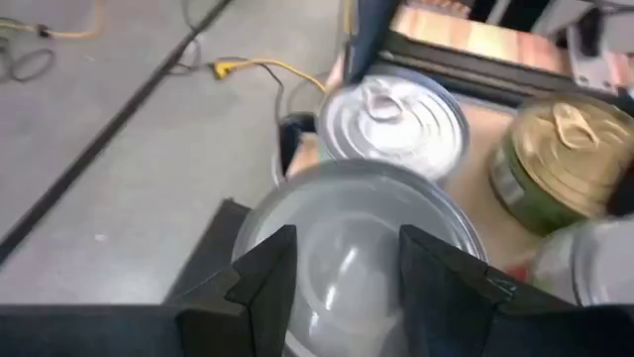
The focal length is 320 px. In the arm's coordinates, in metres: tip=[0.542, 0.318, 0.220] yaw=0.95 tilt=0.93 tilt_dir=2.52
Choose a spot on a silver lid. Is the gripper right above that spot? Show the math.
Silver lid: at (362, 214)
Going straight down, the gripper lands at: (349, 238)
Offset right in the image ~ 0.004 m
Offset up in the image ~ 0.008 m
Image right, in the arm's axes = (cos(yaw), sin(yaw)) = (cos(0.95), sin(0.95)) = (0.582, 0.813)
Image up, in the arm's axes = (-sin(yaw), cos(yaw)) = (-0.813, 0.582)
Move = offset right * image right + offset up * image up = 0.004 * (0.582, 0.813) + 0.008 * (-0.813, 0.582) = (-0.004, 0.008) m
Goal = tip + move = (0.542, 0.318) + (-0.004, 0.008) = (0.538, 0.326) m
Distance to move = sqrt((-0.004)**2 + 0.008**2) = 0.009 m
Lined up (within 0.02 m)? 0.009 < 0.02, so yes
